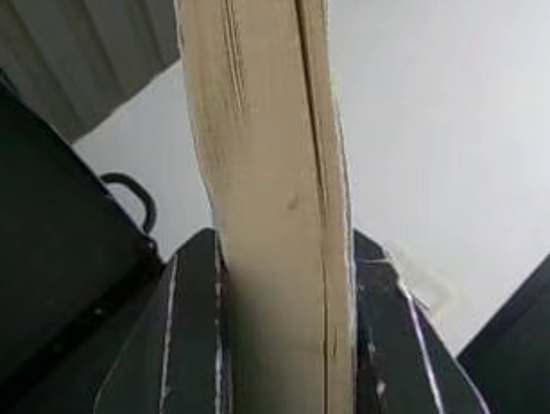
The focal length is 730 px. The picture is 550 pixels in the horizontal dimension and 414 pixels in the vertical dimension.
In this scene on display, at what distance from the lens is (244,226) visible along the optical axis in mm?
82

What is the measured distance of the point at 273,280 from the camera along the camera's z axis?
0.080 metres

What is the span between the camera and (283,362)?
80 millimetres

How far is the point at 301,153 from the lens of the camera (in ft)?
0.256

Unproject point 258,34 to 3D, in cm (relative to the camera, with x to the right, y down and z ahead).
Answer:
(-0.2, -1.9, 7.9)

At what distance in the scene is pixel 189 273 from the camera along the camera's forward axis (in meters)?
0.086

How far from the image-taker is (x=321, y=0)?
0.078 metres

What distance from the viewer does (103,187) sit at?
3.444 feet

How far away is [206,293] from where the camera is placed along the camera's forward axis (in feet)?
0.269

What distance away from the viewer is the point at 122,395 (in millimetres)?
71

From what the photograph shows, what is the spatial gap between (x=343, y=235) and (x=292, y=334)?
1.2cm

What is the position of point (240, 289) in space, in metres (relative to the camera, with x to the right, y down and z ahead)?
(-0.004, 0.009, 0.084)

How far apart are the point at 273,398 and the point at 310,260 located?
16mm

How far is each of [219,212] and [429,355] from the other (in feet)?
0.092

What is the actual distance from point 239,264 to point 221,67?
2.3cm

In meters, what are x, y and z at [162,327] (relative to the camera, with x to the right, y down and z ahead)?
(-0.012, 0.013, 0.078)
